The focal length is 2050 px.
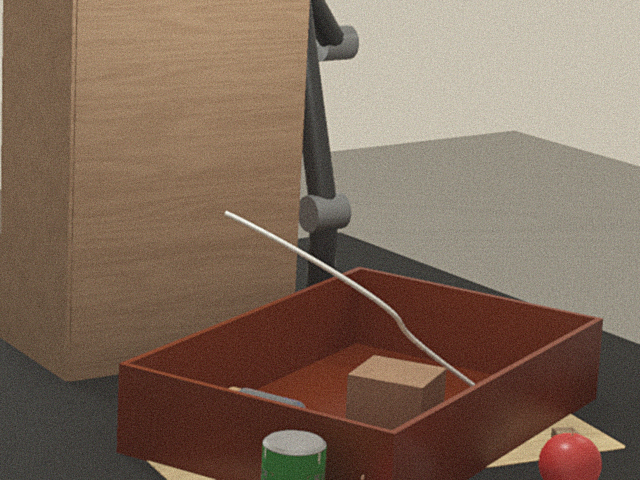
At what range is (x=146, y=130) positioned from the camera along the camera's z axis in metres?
2.846

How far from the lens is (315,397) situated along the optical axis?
9.367 ft

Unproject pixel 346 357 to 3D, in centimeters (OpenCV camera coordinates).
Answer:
(3.9, 17.4, 303.6)

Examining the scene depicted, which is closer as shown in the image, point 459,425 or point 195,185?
point 459,425

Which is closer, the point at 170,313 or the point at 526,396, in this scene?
the point at 526,396

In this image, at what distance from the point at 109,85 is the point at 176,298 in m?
0.338

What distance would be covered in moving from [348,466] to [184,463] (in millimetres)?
242

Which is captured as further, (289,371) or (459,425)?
(289,371)

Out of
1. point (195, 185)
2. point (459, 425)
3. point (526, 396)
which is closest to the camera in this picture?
point (459, 425)

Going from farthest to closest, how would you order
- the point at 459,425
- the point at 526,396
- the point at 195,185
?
the point at 195,185, the point at 526,396, the point at 459,425

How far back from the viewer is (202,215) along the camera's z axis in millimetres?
2930

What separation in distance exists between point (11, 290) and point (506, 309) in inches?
28.46

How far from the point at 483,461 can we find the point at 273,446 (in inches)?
14.73

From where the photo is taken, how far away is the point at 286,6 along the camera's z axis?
9.584ft

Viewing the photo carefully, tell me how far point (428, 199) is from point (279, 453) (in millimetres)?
5333

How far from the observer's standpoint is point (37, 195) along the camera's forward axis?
9.495ft

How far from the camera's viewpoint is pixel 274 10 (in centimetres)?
291.2

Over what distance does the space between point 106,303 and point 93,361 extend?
0.280ft

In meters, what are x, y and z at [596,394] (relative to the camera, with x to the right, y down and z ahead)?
(0.394, 0.220, 2.918)

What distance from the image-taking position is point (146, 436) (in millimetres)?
2587

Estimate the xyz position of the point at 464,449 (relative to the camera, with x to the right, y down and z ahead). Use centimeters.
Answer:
(18.1, 26.2, 256.6)

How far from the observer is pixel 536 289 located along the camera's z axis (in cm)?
654.0

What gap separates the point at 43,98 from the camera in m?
2.846
